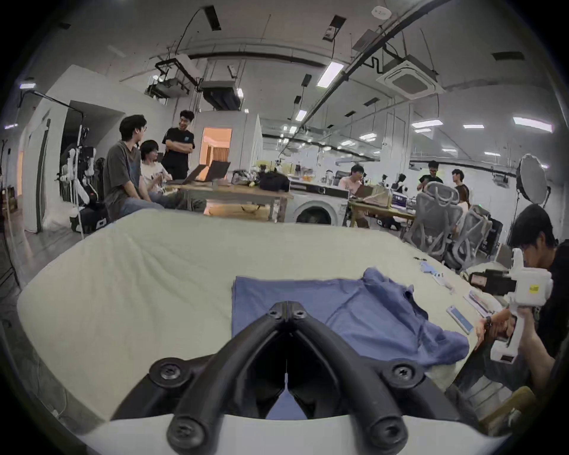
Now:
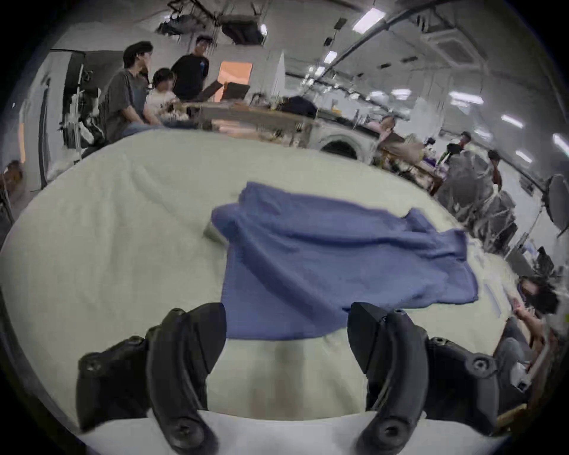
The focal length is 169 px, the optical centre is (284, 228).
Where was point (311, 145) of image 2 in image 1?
[287, 217]
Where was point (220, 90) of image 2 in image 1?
[205, 169]
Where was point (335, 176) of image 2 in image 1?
[305, 252]
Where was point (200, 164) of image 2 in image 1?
[199, 258]
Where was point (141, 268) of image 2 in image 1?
[180, 340]
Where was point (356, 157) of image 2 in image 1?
[329, 220]
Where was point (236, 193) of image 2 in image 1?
[229, 286]
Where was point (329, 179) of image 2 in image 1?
[299, 257]
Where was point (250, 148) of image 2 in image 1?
[235, 234]
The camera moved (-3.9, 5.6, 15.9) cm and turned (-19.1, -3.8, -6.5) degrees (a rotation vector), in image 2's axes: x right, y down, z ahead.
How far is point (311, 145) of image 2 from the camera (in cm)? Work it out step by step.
Same point in image 1: (287, 217)
Lens distortion: too large to triangulate
Depth by eye ~ 121.8 cm
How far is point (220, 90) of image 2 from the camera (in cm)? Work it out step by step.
Same point in image 1: (205, 169)
Lens distortion: too large to triangulate
Depth by eye ~ 96.3 cm
